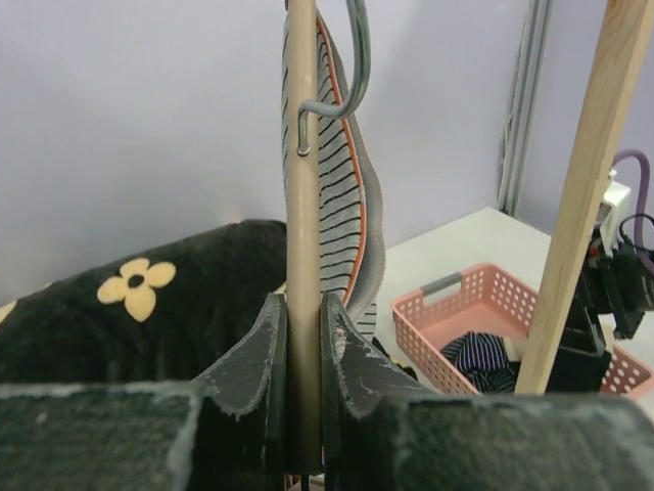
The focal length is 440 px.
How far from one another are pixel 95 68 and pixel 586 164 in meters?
0.580

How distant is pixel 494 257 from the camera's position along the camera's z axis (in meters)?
0.910

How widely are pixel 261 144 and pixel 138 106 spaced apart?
0.654ft

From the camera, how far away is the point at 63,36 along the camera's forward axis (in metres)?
0.539

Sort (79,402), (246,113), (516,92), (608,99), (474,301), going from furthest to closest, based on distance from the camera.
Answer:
(516,92), (474,301), (246,113), (608,99), (79,402)

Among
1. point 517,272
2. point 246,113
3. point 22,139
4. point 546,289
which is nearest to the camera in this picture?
point 546,289

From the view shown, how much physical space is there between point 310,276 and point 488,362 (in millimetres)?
551

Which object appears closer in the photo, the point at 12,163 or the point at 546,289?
the point at 546,289

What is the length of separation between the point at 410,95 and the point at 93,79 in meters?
0.540

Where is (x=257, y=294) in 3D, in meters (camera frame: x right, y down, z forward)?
(-0.093, 0.064, 0.584)

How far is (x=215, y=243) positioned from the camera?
2.143ft

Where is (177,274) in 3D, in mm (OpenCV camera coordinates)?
(-202, 39, 588)

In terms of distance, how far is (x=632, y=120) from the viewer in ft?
2.628

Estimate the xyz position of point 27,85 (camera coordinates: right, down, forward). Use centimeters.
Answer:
(-38.0, -20.3, 54.2)

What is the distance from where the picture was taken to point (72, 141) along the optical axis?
59.5 cm

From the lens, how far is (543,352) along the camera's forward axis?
39.1cm

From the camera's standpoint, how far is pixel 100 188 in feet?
2.099

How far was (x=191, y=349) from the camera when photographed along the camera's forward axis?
0.545 meters

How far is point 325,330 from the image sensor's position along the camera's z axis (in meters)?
0.112

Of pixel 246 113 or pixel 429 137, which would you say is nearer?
pixel 246 113

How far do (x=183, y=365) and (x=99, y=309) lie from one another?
0.126 m

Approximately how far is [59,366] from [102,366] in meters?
0.045

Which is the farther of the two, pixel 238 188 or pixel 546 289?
pixel 238 188
